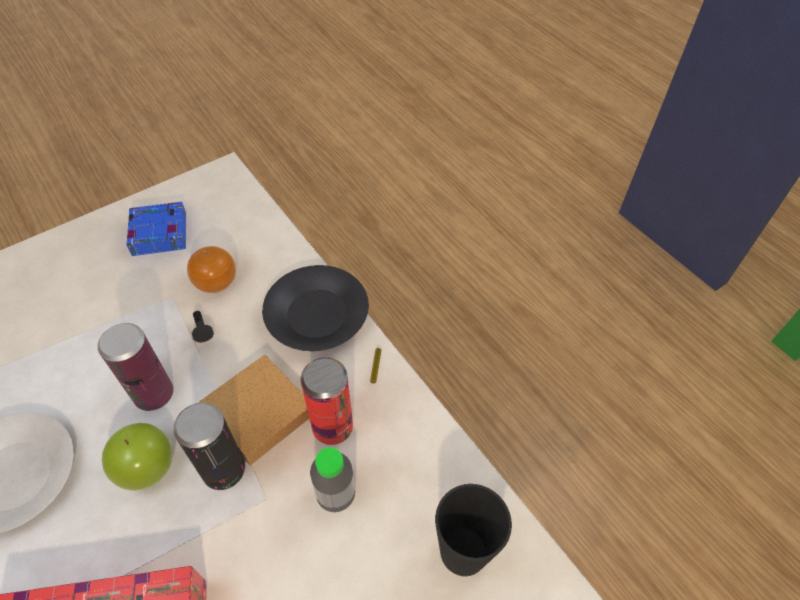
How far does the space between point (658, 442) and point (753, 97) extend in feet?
2.639

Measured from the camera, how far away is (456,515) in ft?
2.375

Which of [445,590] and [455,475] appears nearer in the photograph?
[445,590]

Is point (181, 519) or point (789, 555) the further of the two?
point (789, 555)

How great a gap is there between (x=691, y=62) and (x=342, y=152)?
1056mm

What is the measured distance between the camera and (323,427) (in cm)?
77.5

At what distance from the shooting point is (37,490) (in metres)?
0.776

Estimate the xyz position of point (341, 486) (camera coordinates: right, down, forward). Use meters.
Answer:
(-0.065, 0.206, 0.715)

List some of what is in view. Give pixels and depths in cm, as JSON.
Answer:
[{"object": "bottle", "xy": [333, 480], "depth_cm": 70.7}, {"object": "box", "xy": [156, 228], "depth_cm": 100.0}]

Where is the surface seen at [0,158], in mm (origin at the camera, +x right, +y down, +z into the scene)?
(-1283, -454, 2074)

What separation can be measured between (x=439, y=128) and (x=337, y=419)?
5.259 ft

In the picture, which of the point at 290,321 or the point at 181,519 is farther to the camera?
the point at 290,321

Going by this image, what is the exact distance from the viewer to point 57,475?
0.779 m

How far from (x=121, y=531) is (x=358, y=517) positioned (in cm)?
27.6

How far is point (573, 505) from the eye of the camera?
1.424 metres

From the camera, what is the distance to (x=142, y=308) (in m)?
0.943

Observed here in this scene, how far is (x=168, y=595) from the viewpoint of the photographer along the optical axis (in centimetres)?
64.8

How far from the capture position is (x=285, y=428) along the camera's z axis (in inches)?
31.77
